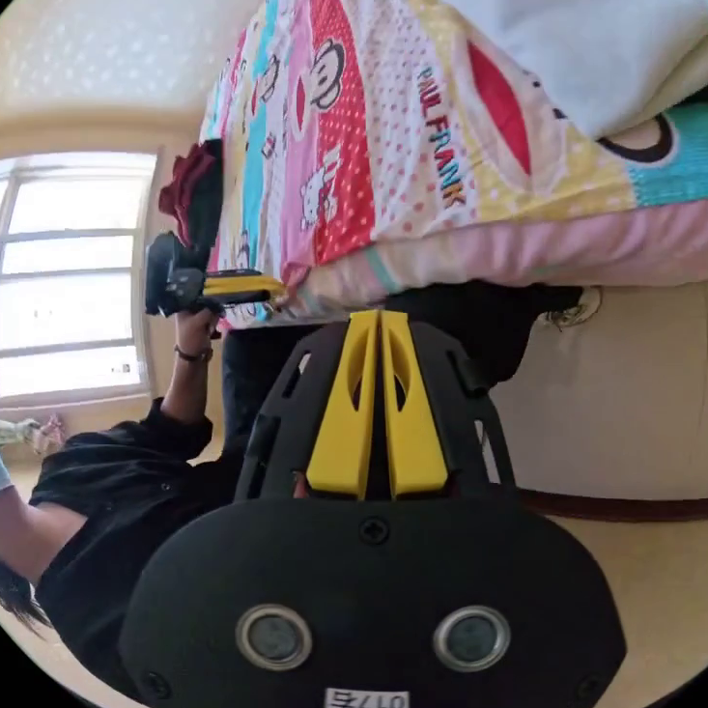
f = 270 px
Guess how far pixel 559,124 is from the lens.
A) 6.5 in
B) 3.8 in
-> B
40 in — is pixel 172,157 closer than that to the camera?
A) No
B) Yes
-> A
Pixel 321,184 is it farther from camera than pixel 540,210?
A) Yes
B) No
-> A
Depth of pixel 470,341 from the viewer?
A) 18.1 in
B) 9.7 in
-> B
Compute the depth of pixel 410,87 in camera coordinates.
A) 2.2 in
B) 4.0 in
C) 7.1 in
-> C
distance camera pixel 467,427
A) 2.8 in
B) 4.1 in
-> A
